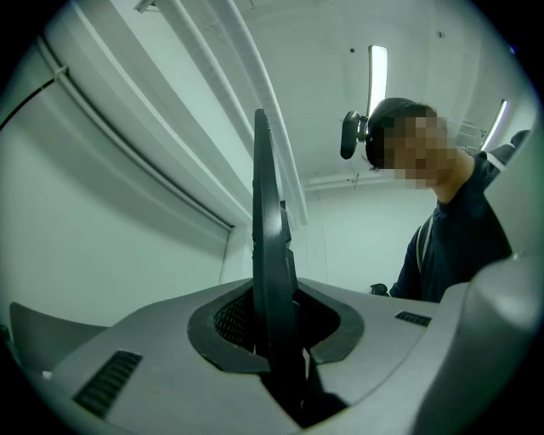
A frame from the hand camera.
<question>Is the point at <302, 160> in excess of 0.8 meters from the lens?</question>
<answer>Yes.</answer>
<question>Find the depth of the point at <351, 222>.</question>
<answer>1.91 meters.</answer>
<question>Kindly provide the distance between the point at <338, 219> and the point at <351, 222>.</question>
<answer>0.22 meters.</answer>
